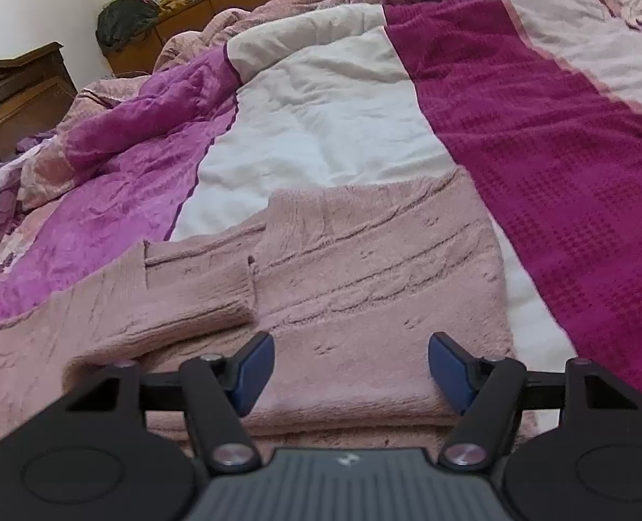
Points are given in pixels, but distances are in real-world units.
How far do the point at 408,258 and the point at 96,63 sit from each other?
98.58 inches

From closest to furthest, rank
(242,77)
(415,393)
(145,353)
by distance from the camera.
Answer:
(415,393) → (145,353) → (242,77)

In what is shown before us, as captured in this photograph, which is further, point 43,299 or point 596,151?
point 43,299

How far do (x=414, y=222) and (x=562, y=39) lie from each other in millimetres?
386

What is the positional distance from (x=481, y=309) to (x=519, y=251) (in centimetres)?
5.2

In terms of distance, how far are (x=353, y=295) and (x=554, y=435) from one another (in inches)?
6.78

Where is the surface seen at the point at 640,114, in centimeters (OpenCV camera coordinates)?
(26.5, -12.2, 23.5)

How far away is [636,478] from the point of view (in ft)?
0.13

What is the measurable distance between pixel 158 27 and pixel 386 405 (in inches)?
98.05

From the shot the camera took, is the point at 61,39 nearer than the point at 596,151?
No

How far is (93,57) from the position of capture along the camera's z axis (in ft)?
6.19

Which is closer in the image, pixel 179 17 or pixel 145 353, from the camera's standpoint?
pixel 145 353

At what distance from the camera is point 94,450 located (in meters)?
0.05

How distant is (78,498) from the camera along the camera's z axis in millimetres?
43

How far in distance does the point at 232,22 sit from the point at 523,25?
864mm

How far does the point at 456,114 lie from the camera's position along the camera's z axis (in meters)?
0.34

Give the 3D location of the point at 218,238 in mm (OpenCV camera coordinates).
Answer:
(-89, -19, 338)

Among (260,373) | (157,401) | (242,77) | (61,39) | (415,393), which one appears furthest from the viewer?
(61,39)

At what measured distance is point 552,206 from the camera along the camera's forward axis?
21.9cm

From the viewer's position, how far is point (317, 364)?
197mm

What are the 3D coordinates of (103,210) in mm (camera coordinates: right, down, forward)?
(-335, -74, 540)

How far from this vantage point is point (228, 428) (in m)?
0.07

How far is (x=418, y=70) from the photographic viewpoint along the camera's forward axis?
1.559 feet
